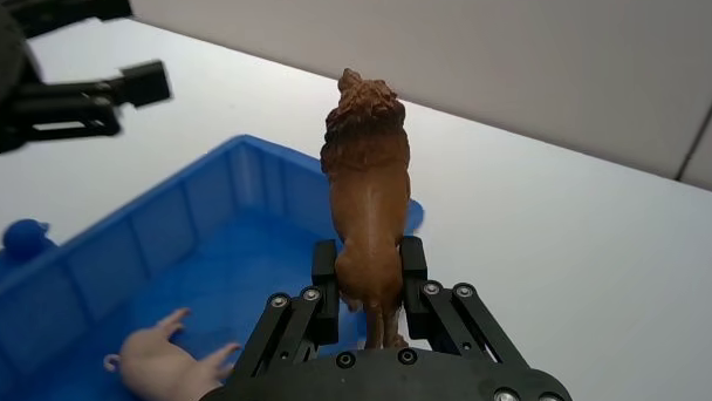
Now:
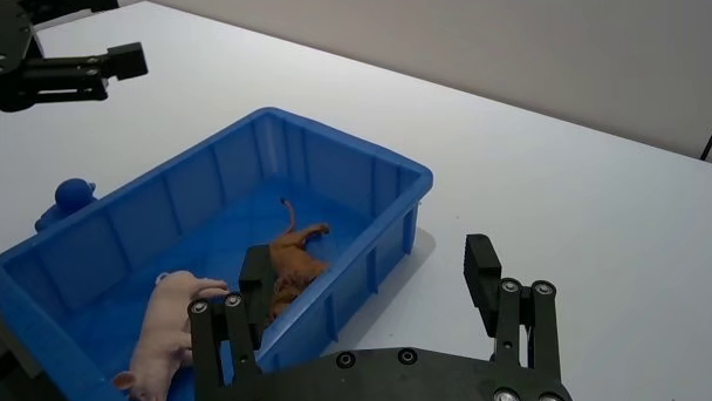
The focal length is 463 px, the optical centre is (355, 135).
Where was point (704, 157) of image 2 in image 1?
[680, 177]
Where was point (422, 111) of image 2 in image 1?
hidden
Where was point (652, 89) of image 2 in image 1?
[630, 110]
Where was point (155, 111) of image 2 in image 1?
hidden
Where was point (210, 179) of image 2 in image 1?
[181, 217]
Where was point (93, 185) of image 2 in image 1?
[45, 226]
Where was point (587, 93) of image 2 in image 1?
[565, 113]
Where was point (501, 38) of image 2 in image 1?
[479, 58]
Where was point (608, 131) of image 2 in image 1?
[586, 151]
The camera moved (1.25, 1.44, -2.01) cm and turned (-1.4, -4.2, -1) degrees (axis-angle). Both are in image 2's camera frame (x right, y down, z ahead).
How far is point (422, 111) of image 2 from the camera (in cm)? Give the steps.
Match in image 1: hidden, so can't triangulate
Depth ≈ 55.0 cm
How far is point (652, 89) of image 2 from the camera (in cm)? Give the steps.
Match in image 1: (630, 110)
Lens distortion: small
With the camera's turn undone = (630, 110) rotated by (1.4, 4.2, 1) degrees = (679, 102)
Disparity in x = 679 − 652 = 27 px
Pixels from centre = 679 − 355 = 324 px
Depth = (focal length × move right − pixels from centre × move ahead) ÷ disparity = (463 × 1.25 − 324 × (-2.01)) ÷ 27 = (578.75 − (-651.24)) ÷ 27 = 1229.99 ÷ 27 = 45.6 cm
